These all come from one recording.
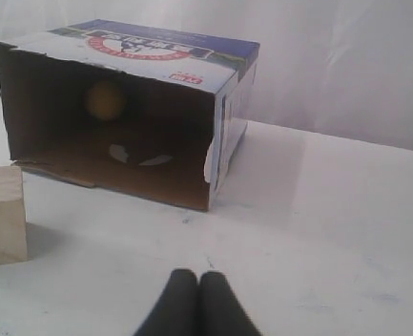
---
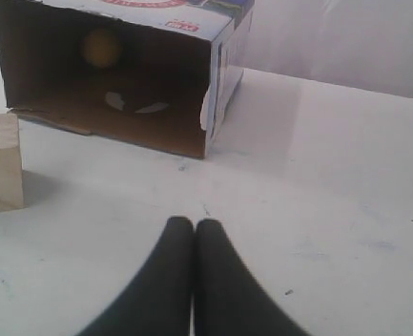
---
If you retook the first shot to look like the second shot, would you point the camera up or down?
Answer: down
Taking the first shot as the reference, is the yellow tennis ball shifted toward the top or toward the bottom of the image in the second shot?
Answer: toward the top
